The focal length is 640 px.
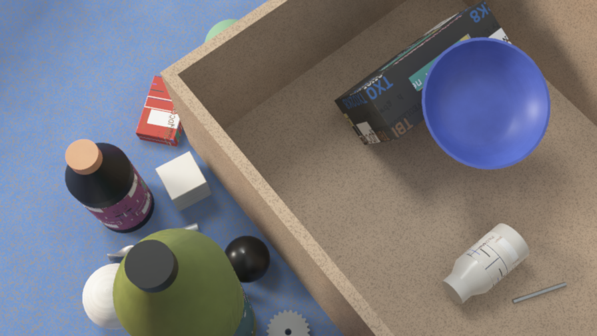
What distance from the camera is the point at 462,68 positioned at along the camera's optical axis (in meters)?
0.66

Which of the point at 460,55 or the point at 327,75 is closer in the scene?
the point at 460,55

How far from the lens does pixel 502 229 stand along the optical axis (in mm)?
669

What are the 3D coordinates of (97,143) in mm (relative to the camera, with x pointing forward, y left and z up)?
(629, 199, 24)

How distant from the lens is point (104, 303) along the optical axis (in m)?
0.62

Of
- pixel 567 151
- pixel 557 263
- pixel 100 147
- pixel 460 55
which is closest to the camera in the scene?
pixel 100 147

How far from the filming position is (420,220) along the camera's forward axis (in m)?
0.71

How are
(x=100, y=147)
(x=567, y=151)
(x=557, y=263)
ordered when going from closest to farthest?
(x=100, y=147) < (x=557, y=263) < (x=567, y=151)

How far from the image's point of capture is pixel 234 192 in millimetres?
689

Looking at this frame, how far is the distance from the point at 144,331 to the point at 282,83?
40.0cm

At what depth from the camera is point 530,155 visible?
2.431ft

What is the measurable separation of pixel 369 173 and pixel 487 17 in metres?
0.21

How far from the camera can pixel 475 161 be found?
639mm

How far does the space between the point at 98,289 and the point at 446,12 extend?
1.749 feet

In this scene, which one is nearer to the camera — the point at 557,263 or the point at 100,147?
the point at 100,147

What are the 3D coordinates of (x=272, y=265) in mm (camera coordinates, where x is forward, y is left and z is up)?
(700, 29, -107)

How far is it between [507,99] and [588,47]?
10.9 centimetres

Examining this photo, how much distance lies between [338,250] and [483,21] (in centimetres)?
29.2

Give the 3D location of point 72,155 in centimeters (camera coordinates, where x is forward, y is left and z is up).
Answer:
(57.9, 20.5, 1.1)

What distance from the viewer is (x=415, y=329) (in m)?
0.67

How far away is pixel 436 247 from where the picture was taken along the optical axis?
702 millimetres

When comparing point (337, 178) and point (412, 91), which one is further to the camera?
point (337, 178)

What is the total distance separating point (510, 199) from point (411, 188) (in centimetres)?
11.2
